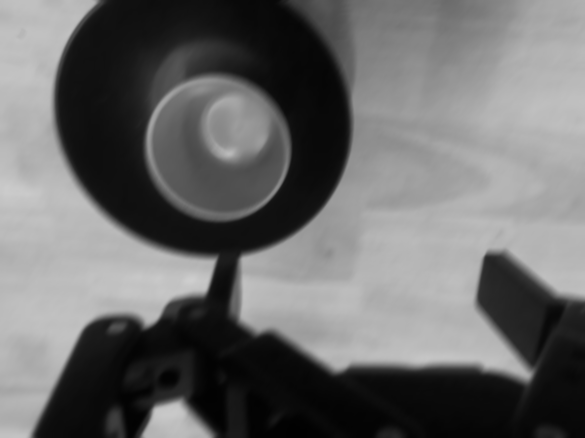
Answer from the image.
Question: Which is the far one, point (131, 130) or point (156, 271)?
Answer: I'd go with point (156, 271).

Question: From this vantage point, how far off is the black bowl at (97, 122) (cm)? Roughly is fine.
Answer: 29 cm from the camera.

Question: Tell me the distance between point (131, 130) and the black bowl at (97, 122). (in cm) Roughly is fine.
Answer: roughly 2 cm

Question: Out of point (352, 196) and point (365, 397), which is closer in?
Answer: Point (365, 397).

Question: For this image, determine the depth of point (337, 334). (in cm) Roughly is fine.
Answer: It's roughly 43 cm from the lens.

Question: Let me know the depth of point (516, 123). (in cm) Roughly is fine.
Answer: 33 cm from the camera.

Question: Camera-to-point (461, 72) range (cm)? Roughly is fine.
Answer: 31 cm from the camera.

